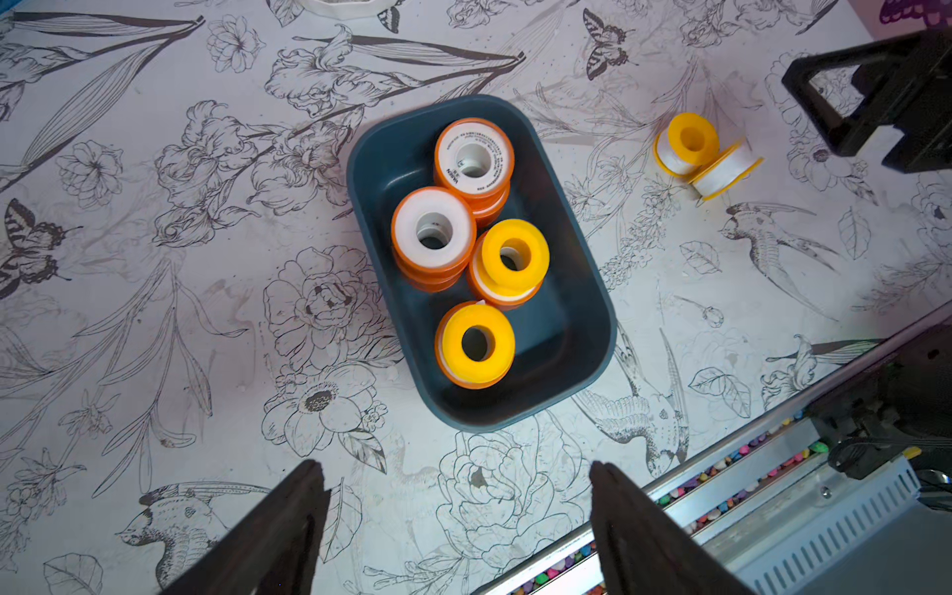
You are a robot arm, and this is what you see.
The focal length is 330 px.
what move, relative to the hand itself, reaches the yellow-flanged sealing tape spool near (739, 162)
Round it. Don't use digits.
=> Right twenty-six centimetres; up five centimetres; forward twenty-seven centimetres
